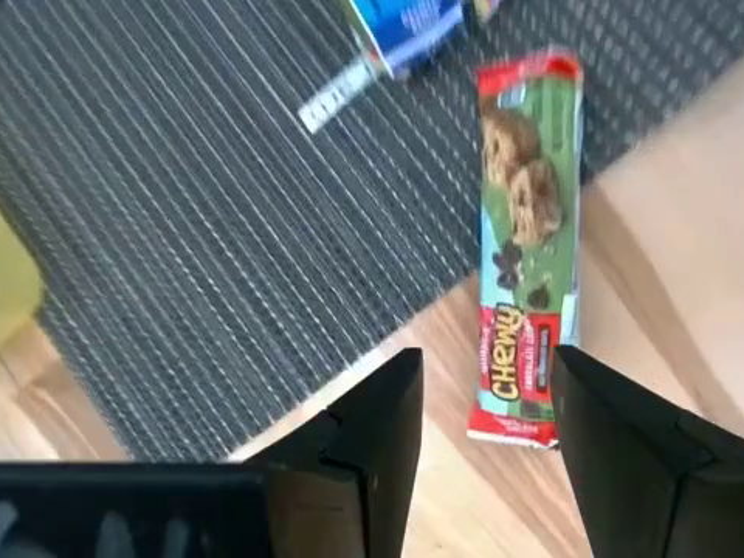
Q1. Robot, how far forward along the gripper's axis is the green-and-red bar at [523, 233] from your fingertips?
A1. 0.075 m.

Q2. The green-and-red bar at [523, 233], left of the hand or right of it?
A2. Right.

